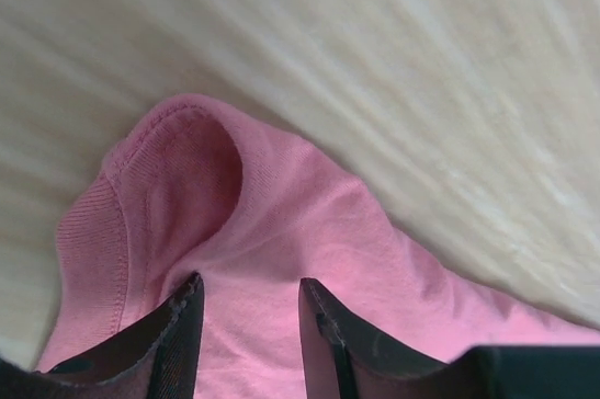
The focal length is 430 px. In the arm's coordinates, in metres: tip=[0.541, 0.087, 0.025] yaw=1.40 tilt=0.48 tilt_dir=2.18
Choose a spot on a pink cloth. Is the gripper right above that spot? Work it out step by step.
Pink cloth: at (214, 193)
Going straight down, the gripper lands at: (253, 282)
Gap right in the image ≈ -0.011 m
Gap up in the image ≈ 0.036 m
Image right, in the arm's axes = (cos(yaw), sin(yaw)) = (cos(1.40), sin(1.40)) = (0.170, 0.985)
Image up, in the arm's axes = (-sin(yaw), cos(yaw)) = (-0.985, 0.170)
Move = gap right × image right + gap up × image up = -0.011 × (0.170, 0.985) + 0.036 × (-0.985, 0.170) = (-0.037, -0.005) m
Target = tip + move = (0.541, 0.087) + (-0.037, -0.005) = (0.504, 0.082) m
Distance to move = √((-0.037)² + (-0.005)²) = 0.037 m
Lined up (within 0.02 m)? 0.037 ≥ 0.02, so no
